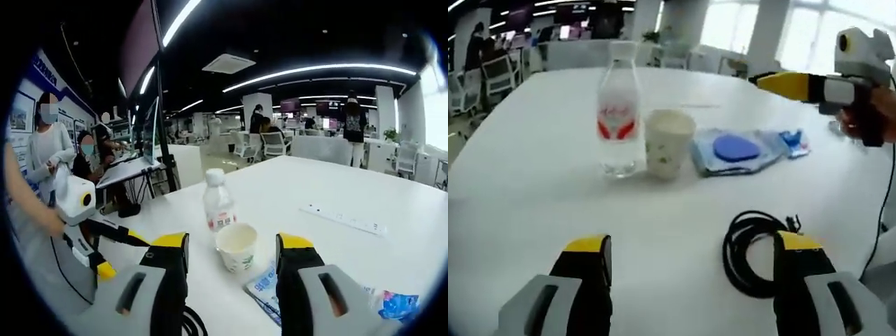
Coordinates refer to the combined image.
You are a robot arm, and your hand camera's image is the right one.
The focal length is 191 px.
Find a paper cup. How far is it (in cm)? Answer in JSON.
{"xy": [670, 142], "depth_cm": 23.1}
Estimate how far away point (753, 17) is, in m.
2.582
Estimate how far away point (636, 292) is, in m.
0.137
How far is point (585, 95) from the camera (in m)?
0.503
